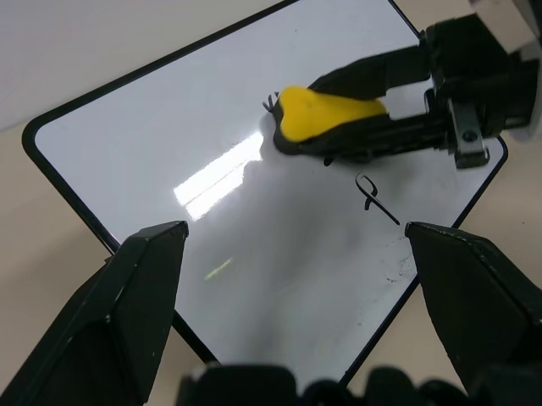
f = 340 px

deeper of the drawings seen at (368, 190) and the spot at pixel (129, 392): drawings seen at (368, 190)
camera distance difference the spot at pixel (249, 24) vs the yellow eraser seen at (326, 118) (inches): 1
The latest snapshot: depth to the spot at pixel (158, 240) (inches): 3
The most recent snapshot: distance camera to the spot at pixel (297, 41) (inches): 8
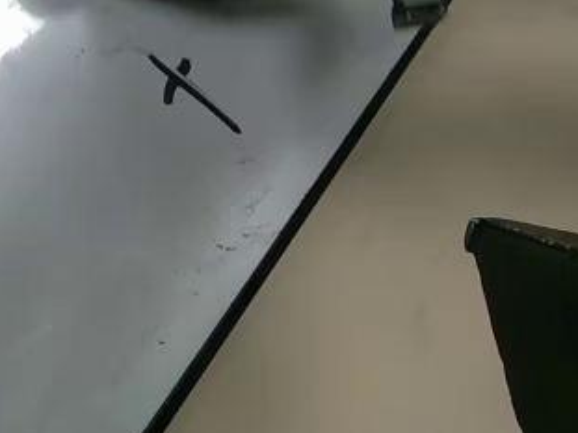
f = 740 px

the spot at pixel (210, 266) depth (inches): 8
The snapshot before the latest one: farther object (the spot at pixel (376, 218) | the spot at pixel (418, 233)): spot at pixel (376, 218)
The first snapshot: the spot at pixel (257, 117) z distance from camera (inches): 7
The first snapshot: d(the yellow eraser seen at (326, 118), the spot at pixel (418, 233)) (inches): 4
